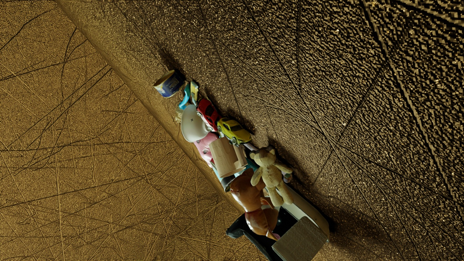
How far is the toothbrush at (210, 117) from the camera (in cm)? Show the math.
Edge pixels: (197, 104), (218, 131)
Actual size across the view: about 10.4 cm
Size in the image = sqrt((218 - 197)^2 + (131 - 104)^2) = 34 px
Focal length: about 330 px
Distance from the camera = focal length * actual size / size in the image = 330 * 10.4 / 34 = 100.9 cm
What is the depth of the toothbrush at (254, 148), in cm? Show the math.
Edge pixels: (248, 142), (290, 180)
Actual size across the view: about 14.6 cm
Size in the image = sqrt((290 - 248)^2 + (180 - 142)^2) = 57 px
Distance from the camera = focal length * actual size / size in the image = 330 * 14.6 / 57 = 84.5 cm
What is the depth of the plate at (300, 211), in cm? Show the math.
Edge pixels: (284, 203), (328, 240)
Actual size across the view: about 16.2 cm
Size in the image = sqrt((328 - 284)^2 + (240 - 203)^2) = 57 px
Distance from the camera = focal length * actual size / size in the image = 330 * 16.2 / 57 = 93.8 cm
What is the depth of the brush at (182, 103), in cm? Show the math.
Edge pixels: (190, 84), (175, 121)
Actual size across the view: about 12.8 cm
Size in the image = sqrt((190 - 175)^2 + (121 - 84)^2) = 40 px
Distance from the camera = focal length * actual size / size in the image = 330 * 12.8 / 40 = 105.6 cm
